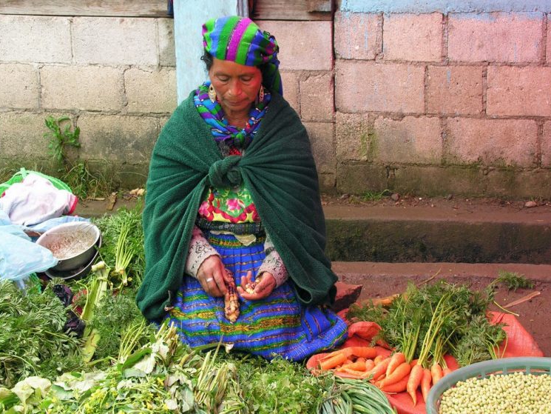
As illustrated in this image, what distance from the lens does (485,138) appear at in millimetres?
5456

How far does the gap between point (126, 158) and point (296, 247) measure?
2.87 metres

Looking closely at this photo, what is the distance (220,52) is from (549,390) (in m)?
1.93

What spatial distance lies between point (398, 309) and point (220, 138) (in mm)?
1235

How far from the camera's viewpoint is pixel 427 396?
9.34 ft

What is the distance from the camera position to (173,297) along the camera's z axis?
11.1 ft

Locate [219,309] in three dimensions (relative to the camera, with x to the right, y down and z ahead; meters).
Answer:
(-0.26, 0.48, 3.32)

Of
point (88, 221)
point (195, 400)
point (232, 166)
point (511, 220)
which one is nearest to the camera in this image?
point (195, 400)

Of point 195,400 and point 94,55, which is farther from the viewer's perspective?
point 94,55

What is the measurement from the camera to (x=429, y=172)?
560 centimetres

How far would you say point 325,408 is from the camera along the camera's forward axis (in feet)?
9.30

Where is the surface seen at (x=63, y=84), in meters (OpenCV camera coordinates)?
(-1.71, -0.99, 5.71)

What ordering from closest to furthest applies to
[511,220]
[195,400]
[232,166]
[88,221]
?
[195,400]
[232,166]
[88,221]
[511,220]

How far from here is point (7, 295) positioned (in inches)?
122

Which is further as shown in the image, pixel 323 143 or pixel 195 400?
pixel 323 143

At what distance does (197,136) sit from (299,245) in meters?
0.70

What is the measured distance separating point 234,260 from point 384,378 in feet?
2.88

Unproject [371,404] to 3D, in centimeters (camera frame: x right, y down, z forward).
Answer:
(40, 82, 294)

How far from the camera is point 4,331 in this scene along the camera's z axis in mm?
2846

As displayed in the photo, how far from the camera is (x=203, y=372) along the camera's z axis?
2.70 metres

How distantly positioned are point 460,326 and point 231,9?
2515 millimetres

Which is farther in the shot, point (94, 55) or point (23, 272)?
point (94, 55)

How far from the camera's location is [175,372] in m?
2.63
